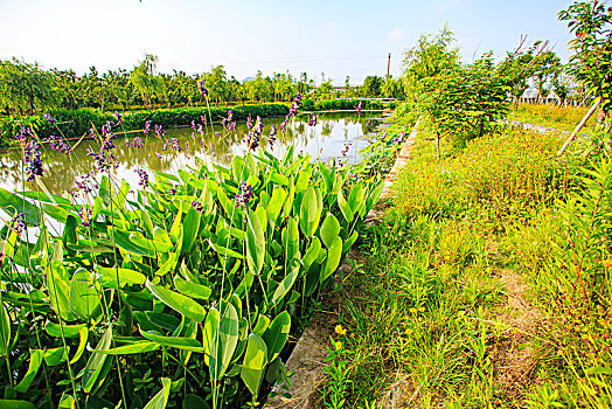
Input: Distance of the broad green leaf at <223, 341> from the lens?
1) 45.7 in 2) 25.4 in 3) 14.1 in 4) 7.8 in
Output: 1
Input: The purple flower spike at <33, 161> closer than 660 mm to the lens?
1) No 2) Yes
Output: 1
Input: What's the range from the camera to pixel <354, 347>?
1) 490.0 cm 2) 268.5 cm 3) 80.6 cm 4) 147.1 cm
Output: 4
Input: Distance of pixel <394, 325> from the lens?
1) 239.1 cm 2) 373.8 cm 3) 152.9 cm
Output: 3
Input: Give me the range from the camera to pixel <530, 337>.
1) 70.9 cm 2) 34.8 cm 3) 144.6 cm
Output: 3
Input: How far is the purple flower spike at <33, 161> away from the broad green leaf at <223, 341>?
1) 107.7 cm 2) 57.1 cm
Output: 1
